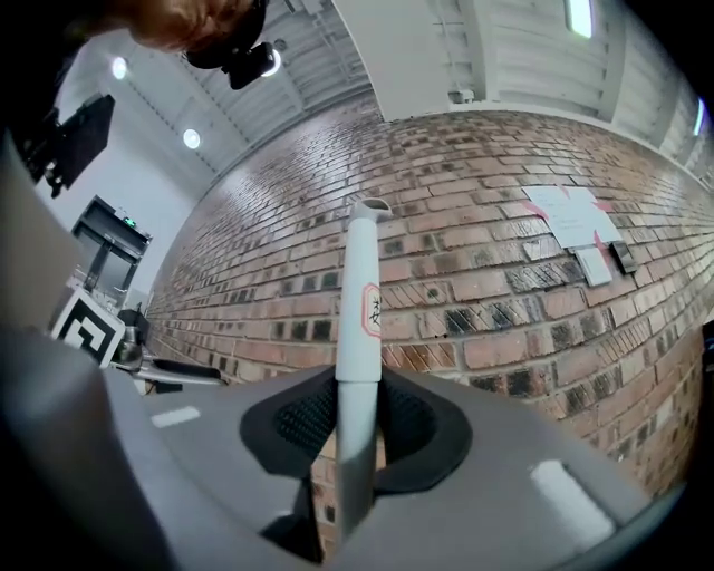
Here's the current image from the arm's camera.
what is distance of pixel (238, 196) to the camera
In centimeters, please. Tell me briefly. From the lens, pixel (238, 196) is about 117.9 cm away.
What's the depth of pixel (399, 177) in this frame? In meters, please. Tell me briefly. Pixel (399, 177) sits 0.493 m from the camera.
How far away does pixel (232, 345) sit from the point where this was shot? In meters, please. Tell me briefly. From the lens, pixel (232, 345) is about 0.452 m away.
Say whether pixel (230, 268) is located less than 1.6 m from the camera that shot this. yes
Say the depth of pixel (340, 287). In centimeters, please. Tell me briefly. The distance between the lens and pixel (340, 287) is 39.3 cm.
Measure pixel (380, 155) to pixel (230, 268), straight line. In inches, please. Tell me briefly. As the crow flies, pixel (380, 155) to pixel (230, 268) is 32.4 in.
